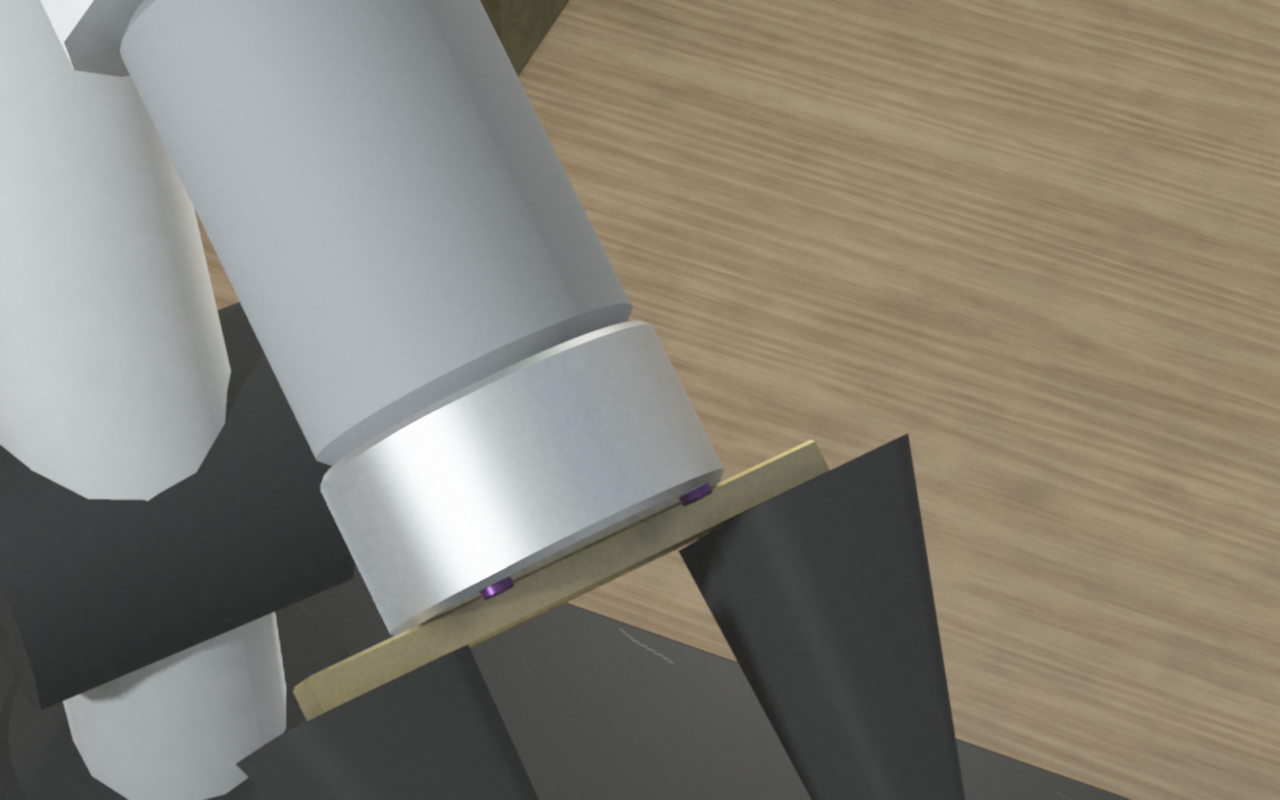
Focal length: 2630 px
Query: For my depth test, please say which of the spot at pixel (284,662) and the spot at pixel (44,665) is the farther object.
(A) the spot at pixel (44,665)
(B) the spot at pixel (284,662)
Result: B
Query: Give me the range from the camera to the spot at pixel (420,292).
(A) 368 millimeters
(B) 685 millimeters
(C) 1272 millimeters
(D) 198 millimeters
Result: A
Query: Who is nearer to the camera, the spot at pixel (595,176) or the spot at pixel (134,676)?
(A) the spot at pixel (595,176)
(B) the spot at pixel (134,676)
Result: B
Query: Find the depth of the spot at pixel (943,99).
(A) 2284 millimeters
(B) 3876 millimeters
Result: A
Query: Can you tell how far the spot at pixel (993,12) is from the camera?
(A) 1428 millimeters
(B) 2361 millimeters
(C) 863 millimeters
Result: B
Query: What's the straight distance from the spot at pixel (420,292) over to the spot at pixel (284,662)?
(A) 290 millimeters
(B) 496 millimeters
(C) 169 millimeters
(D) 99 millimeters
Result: B
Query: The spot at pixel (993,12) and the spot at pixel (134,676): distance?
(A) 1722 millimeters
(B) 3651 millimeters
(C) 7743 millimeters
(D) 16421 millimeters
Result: A
